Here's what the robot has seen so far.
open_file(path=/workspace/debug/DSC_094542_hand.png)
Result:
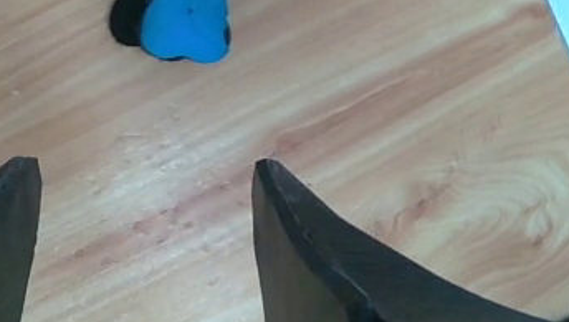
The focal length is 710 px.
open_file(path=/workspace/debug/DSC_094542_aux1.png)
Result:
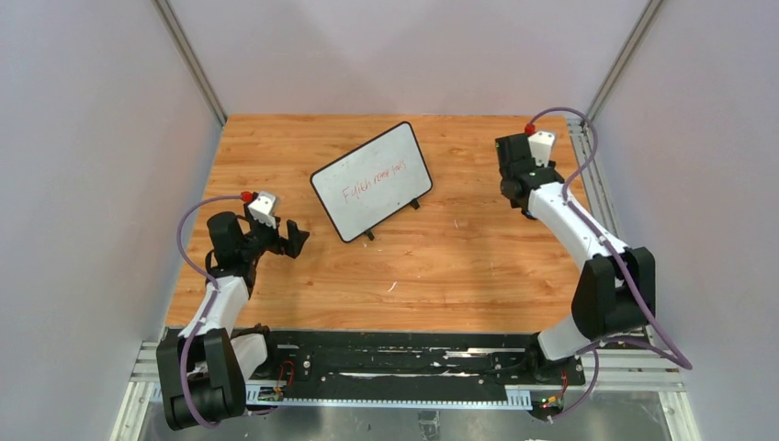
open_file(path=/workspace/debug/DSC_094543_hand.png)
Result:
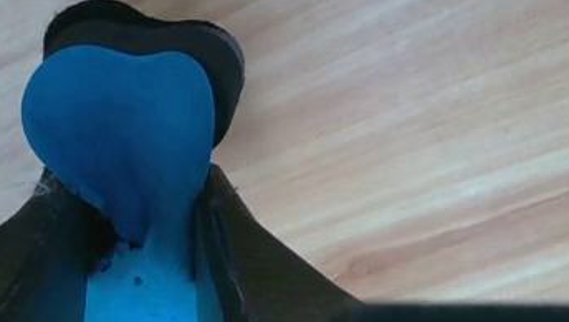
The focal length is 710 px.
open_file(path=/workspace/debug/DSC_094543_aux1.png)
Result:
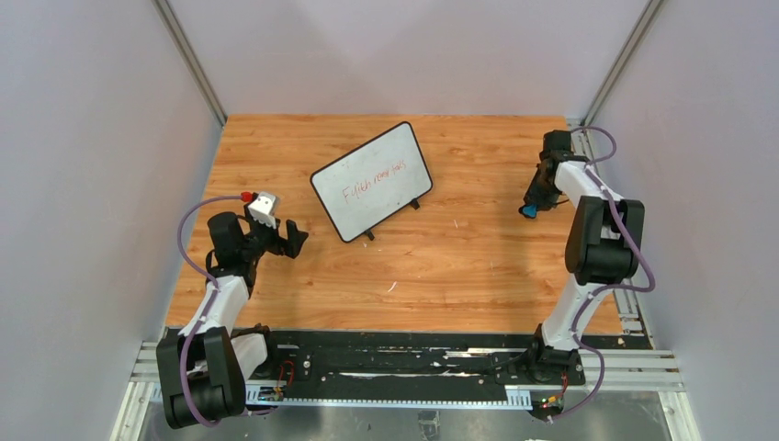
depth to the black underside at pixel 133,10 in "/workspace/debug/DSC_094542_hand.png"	277 mm
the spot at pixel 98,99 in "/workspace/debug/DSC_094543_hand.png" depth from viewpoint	110 mm
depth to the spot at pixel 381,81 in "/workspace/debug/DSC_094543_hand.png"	178 mm
